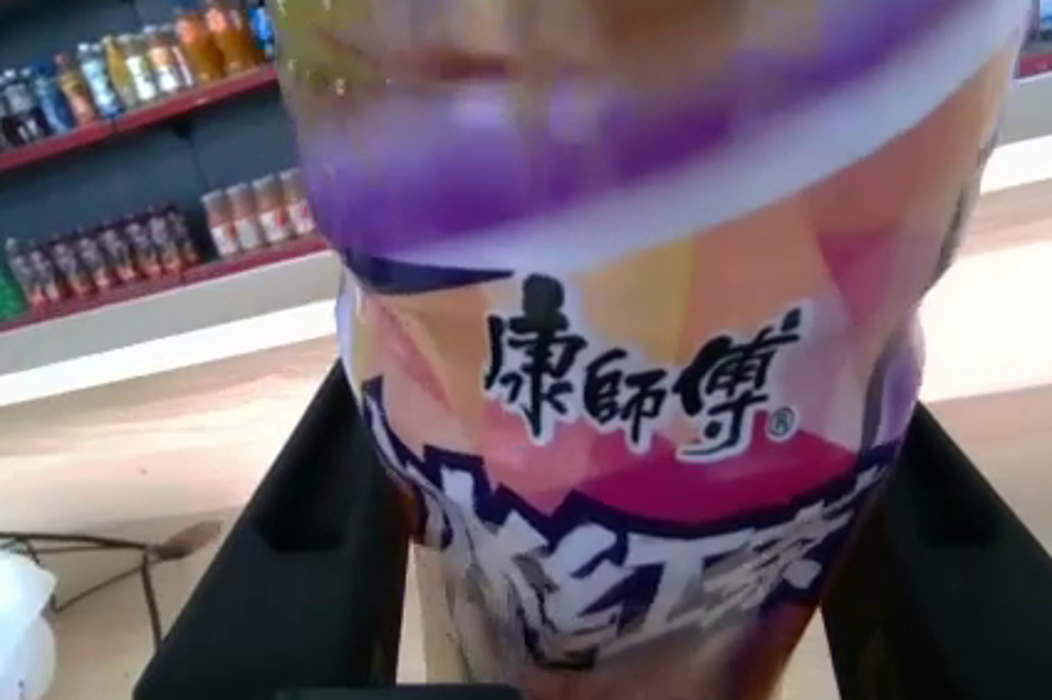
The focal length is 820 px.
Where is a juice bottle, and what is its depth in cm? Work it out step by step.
Location: (194, 40)
Endpoints: (176, 3), (214, 80)
Apparent size = sqrt((214 - 176)^2 + (80 - 3)^2) = 86 px
Real size: about 19.5 cm
Distance = focal length * real size / apparent size = 820 * 19.5 / 86 = 185.9 cm
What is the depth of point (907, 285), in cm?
6.7
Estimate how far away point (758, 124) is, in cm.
5.5
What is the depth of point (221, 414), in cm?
60.6
